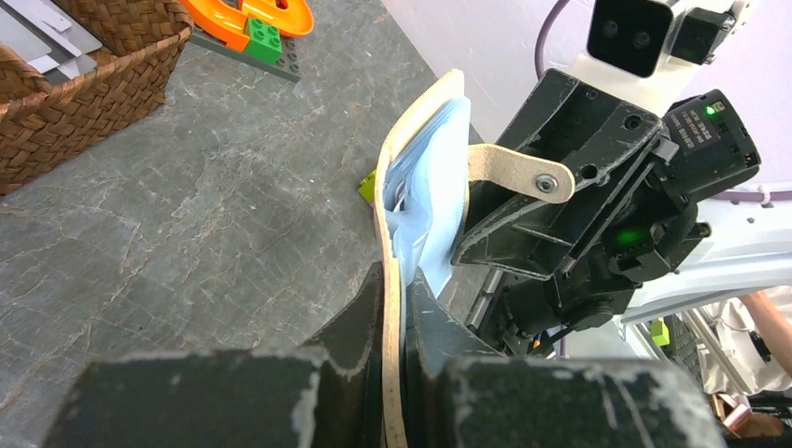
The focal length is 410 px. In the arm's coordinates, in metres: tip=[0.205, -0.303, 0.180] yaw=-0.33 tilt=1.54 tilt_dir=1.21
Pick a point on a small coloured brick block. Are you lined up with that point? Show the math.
Small coloured brick block: pixel (265, 49)
Going straight down, the gripper lands at: (397, 275)
Error right in the image ≈ -0.050 m
Error up in the image ≈ 0.286 m
Image right, in the arm's axes = (cos(yaw), sin(yaw)) = (cos(-0.33), sin(-0.33)) = (0.946, -0.324)
Image up, in the arm's axes = (-sin(yaw), cos(yaw)) = (0.324, 0.946)
Move = error right · image right + error up · image up = -0.050 · (0.946, -0.324) + 0.286 · (0.324, 0.946) = (0.045, 0.287) m
Goal = tip + move = (0.205, -0.303) + (0.045, 0.287) = (0.250, -0.016) m
Distance to move = √(0.045² + 0.287²) = 0.291 m
Lined up (within 0.02 m)? 0.291 ≥ 0.02, so no
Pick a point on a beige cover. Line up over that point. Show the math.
Beige cover: pixel (499, 165)
Going straight down, the gripper lands at: (397, 275)
Error right in the image ≈ 0.041 m
Error up in the image ≈ 0.064 m
Image right, in the arm's axes = (cos(yaw), sin(yaw)) = (cos(-0.33), sin(-0.33)) = (0.946, -0.324)
Image up, in the arm's axes = (-sin(yaw), cos(yaw)) = (0.324, 0.946)
Move = error right · image right + error up · image up = 0.041 · (0.946, -0.324) + 0.064 · (0.324, 0.946) = (0.060, 0.047) m
Goal = tip + move = (0.205, -0.303) + (0.060, 0.047) = (0.265, -0.256) m
Distance to move = √(0.060² + 0.047²) = 0.076 m
Lined up already (within 0.02 m)? 0.076 ≥ 0.02, so no
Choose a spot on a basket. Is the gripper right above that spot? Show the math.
Basket: pixel (59, 119)
Going straight down, the gripper lands at: (397, 275)
Error right in the image ≈ -0.132 m
Error up in the image ≈ 0.088 m
Image right, in the arm's axes = (cos(yaw), sin(yaw)) = (cos(-0.33), sin(-0.33)) = (0.946, -0.324)
Image up, in the arm's axes = (-sin(yaw), cos(yaw)) = (0.324, 0.946)
Move = error right · image right + error up · image up = -0.132 · (0.946, -0.324) + 0.088 · (0.324, 0.946) = (-0.096, 0.126) m
Goal = tip + move = (0.205, -0.303) + (-0.096, 0.126) = (0.109, -0.177) m
Distance to move = √((-0.096)² + 0.126²) = 0.158 m
Lined up (within 0.02 m)? 0.158 ≥ 0.02, so no
